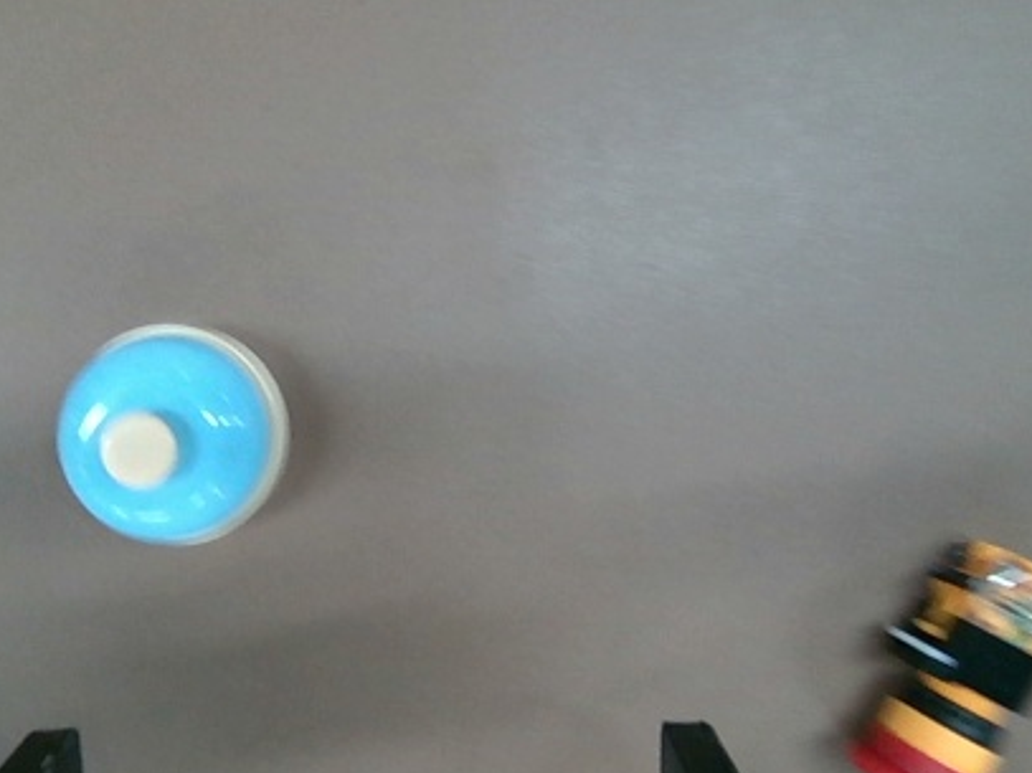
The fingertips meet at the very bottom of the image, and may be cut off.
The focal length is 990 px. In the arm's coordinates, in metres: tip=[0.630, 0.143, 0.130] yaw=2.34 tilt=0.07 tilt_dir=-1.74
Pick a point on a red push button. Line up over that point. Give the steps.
Red push button: pixel (967, 690)
Going straight down, the gripper lands at: (416, 559)
Gap right in the image ≈ 0.153 m
Gap up in the image ≈ -0.031 m
Image right, in the arm's axes = (cos(yaw), sin(yaw)) = (cos(2.34), sin(2.34)) = (-0.696, 0.718)
Image up, in the arm's axes = (-sin(yaw), cos(yaw)) = (-0.718, -0.696)
Move = gap right · image right + gap up · image up = 0.153 · (-0.696, 0.718) + (-0.031) · (-0.718, -0.696) = (-0.084, 0.131) m
Goal = tip + move = (0.630, 0.143) + (-0.084, 0.131) = (0.546, 0.274) m
Distance to move = √((-0.084)² + 0.131²) = 0.156 m
Lined up before the move (within 0.02 m)? 0.156 ≥ 0.02, so no
